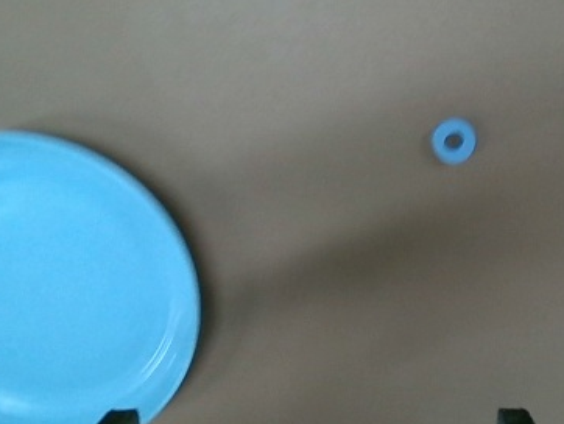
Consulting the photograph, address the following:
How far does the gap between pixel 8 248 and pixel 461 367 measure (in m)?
0.285

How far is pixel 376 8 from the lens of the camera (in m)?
0.329

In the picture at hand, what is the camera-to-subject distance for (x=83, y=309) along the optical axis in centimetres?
38.1

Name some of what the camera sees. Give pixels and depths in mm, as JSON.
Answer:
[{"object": "blue plate", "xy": [19, 281], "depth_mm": 380}]

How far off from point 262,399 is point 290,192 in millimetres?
137

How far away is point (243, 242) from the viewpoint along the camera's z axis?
369 mm

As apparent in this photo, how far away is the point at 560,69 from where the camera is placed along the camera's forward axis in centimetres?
32.8

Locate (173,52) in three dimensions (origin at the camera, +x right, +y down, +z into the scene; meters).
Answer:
(-0.060, -0.089, 0.344)

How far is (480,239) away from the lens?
35.7 centimetres

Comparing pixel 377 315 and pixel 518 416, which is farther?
pixel 377 315

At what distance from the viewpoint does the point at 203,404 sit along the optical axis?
1.306ft

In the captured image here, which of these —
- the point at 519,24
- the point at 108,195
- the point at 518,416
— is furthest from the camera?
the point at 108,195

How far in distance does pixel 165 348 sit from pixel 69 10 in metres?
0.201

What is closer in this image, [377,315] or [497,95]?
[497,95]

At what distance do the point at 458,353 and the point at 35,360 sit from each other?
0.262 metres

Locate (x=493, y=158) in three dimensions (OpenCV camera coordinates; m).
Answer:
(0.125, -0.032, 0.344)

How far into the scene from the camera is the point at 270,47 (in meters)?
0.339

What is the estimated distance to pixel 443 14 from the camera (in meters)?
0.326
